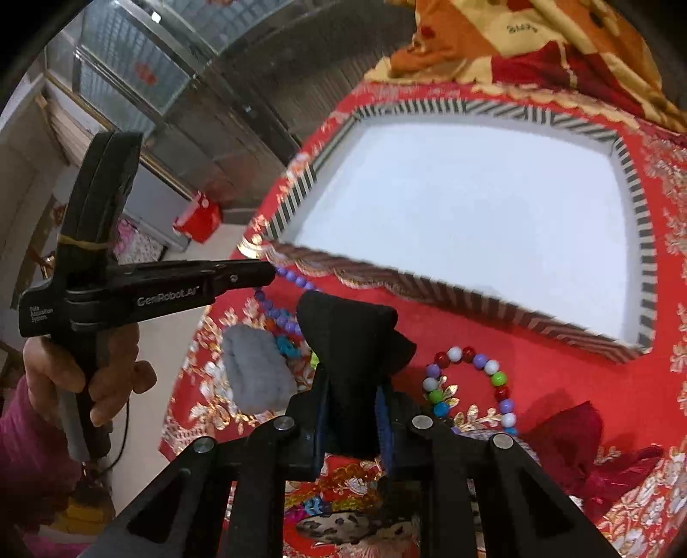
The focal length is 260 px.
What's the camera depth reading for point (x=467, y=464)? Use a full sentence.
=> The depth at point (x=467, y=464) is 6.1 centimetres.
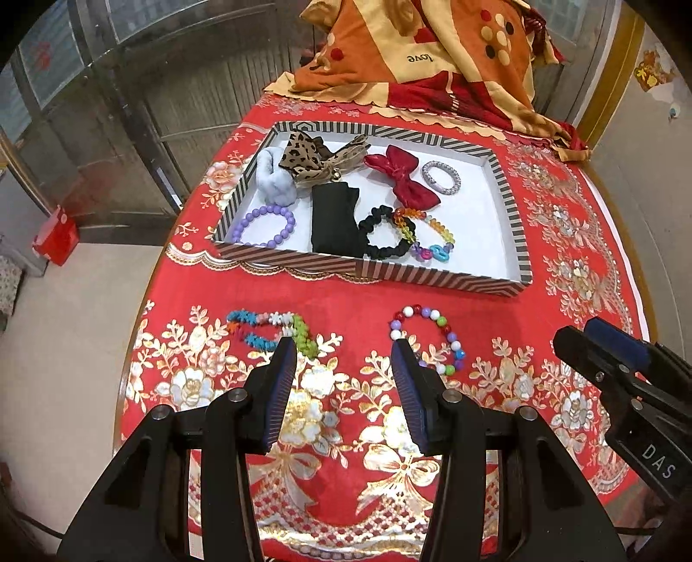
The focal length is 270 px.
What's the camera depth reading for point (x=419, y=249)? Use a full sentence.
=> The depth at point (x=419, y=249) is 26.2 centimetres.
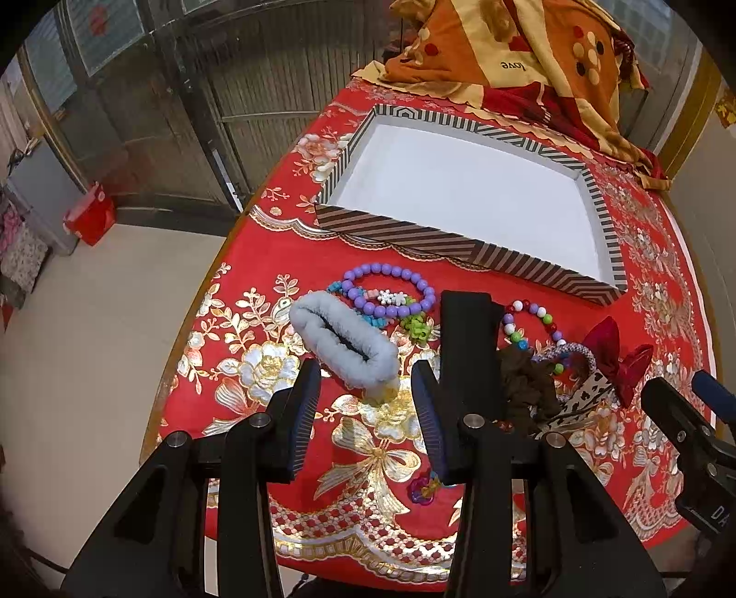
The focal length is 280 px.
What's the camera depth reading for point (x=393, y=303)? Use a full sentence.
=> The depth at point (x=393, y=303) is 23.0 centimetres.
